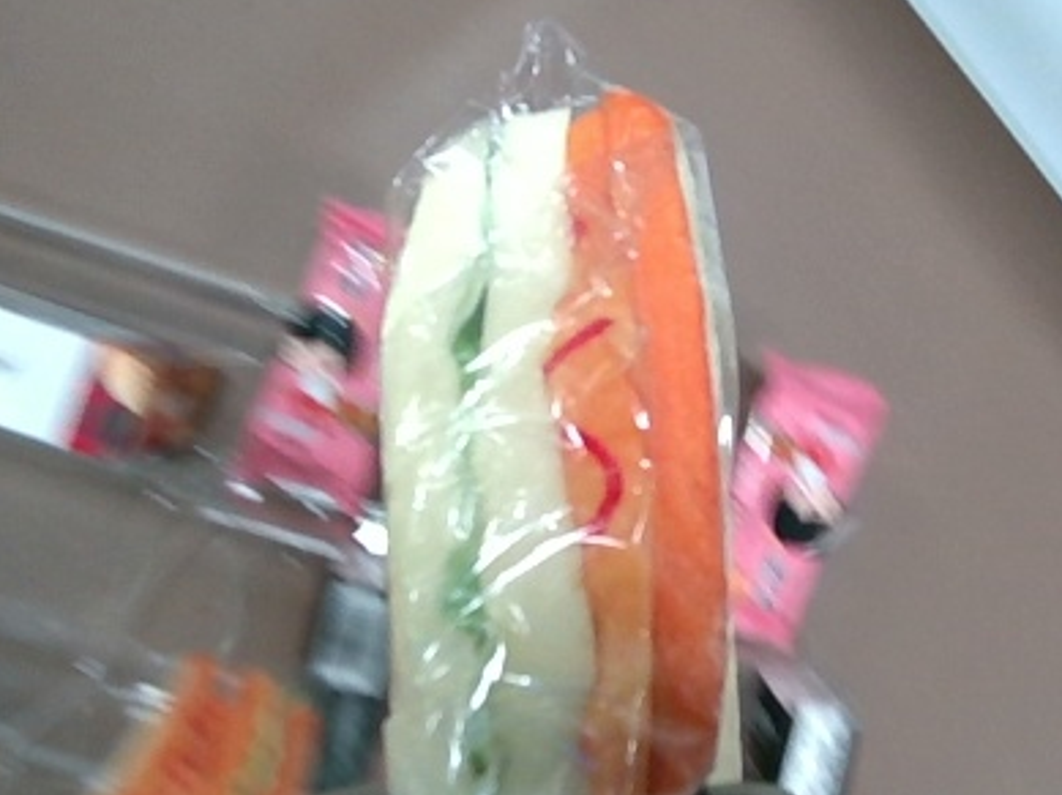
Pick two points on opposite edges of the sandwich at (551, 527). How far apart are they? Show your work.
True span ≈ 3.8 cm
Edge pixels: (386, 527), (727, 527)
Span in pixels = 727 - 386 = 341 px
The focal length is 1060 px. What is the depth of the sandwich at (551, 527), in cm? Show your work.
Depth = focal length · true span / span in pixels = 1060 · 3.8 / 341 = 11.8 cm
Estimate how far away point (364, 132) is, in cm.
49.8
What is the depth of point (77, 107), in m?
0.48
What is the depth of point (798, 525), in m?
0.46
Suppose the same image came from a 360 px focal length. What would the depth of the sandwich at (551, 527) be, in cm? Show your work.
Depth = focal length · true span / span in pixels = 360 · 3.8 / 341 = 4.0 cm
